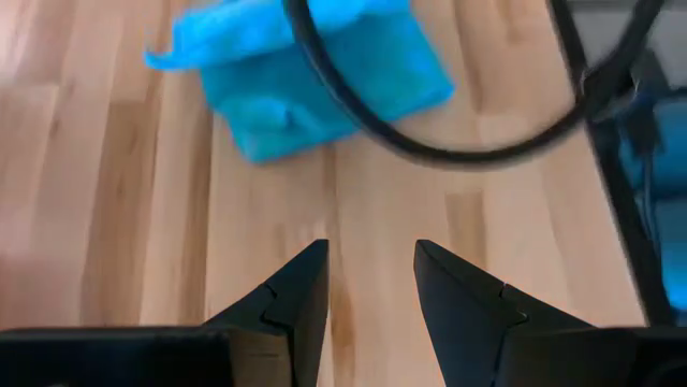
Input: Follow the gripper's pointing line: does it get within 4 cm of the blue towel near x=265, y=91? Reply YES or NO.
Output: NO
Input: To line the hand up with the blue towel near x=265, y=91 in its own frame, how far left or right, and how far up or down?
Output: left 0.077 m, up 0.039 m
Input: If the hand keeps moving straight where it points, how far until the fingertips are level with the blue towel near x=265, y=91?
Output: 0.201 m
